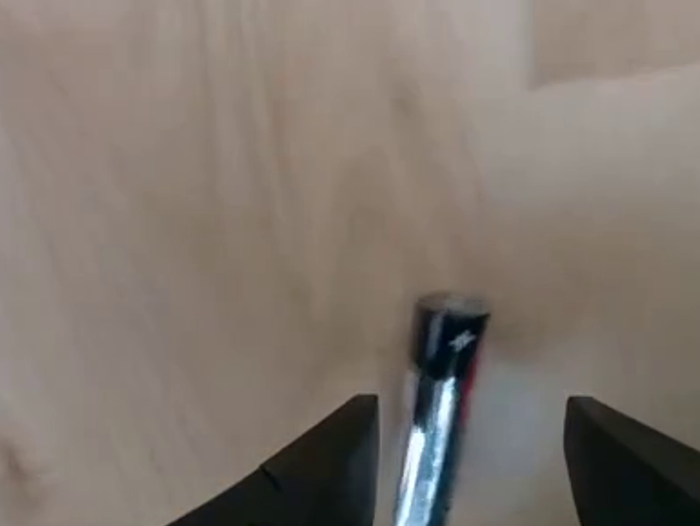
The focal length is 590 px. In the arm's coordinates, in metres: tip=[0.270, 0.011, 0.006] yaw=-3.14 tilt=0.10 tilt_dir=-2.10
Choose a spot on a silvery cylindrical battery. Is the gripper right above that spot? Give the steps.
Silvery cylindrical battery: pixel (435, 421)
Spot straight below the gripper: (472, 393)
Error right in the image ≈ -0.007 m
Error up in the image ≈ -0.006 m
Image right, in the arm's axes = (cos(yaw), sin(yaw)) = (cos(-3.14), sin(-3.14)) = (-1.000, -0.002)
Image up, in the arm's axes = (-sin(yaw), cos(yaw)) = (0.002, -1.000)
Move = error right × image right + error up × image up = -0.007 × (-1.000, -0.002) + (-0.006) × (0.002, -1.000) = (0.007, 0.006) m
Target = tip + move = (0.270, 0.011) + (0.007, 0.006) = (0.277, 0.017) m
Distance to move = √(0.007² + 0.006²) = 0.009 m
Lined up (within 0.02 m)? 0.009 < 0.02, so yes
